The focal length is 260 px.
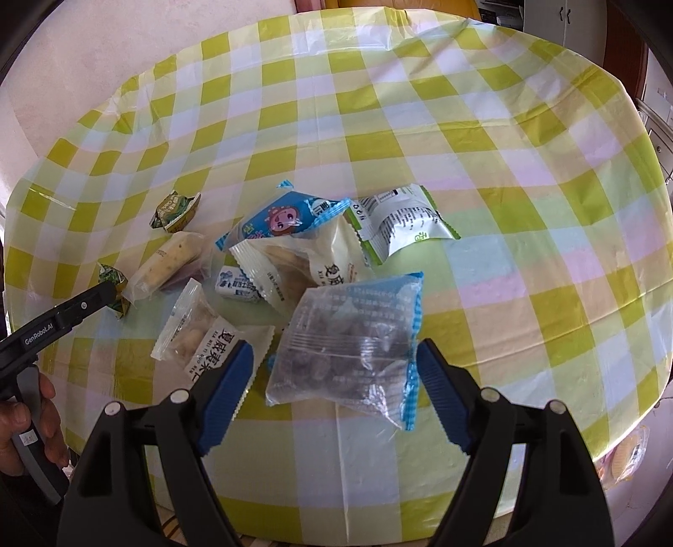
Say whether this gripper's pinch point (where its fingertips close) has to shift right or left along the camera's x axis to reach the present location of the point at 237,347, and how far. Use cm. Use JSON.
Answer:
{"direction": "left", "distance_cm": 4.2}

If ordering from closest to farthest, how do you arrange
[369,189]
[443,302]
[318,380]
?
[318,380]
[443,302]
[369,189]

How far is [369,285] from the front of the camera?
122 millimetres

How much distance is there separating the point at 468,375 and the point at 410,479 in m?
0.080

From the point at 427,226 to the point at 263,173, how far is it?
0.592 feet

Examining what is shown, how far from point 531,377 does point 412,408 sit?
0.087 meters

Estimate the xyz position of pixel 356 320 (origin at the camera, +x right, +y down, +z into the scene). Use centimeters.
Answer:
(0.9, 2.0, 11.5)

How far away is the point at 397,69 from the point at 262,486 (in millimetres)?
490

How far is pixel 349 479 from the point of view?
0.363 ft

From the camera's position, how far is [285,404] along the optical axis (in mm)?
137

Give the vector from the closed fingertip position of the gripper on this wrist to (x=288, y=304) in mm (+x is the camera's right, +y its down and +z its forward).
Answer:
(-28, -21, 19)

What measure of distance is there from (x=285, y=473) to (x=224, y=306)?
12.1cm

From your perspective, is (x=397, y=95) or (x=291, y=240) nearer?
(x=291, y=240)

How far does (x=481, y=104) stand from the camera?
0.798 ft

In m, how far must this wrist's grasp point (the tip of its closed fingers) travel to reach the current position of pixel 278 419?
0.058

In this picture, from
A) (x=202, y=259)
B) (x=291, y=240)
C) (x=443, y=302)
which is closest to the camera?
(x=291, y=240)

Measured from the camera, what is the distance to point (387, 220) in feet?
0.537

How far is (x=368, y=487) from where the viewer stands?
107 mm

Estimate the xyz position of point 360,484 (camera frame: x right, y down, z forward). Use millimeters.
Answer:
(14, 113, 108)

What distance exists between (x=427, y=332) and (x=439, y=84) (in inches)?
13.53

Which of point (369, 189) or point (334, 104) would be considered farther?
point (334, 104)

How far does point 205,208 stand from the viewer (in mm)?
239

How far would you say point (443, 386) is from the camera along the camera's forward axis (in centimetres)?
8.2

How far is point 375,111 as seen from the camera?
0.285 metres

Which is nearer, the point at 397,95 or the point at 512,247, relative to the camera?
the point at 512,247

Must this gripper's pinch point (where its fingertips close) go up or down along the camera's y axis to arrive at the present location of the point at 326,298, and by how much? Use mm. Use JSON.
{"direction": "up", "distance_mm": 27}

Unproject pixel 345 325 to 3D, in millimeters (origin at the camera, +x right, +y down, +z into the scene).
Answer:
(4, 22, 114)
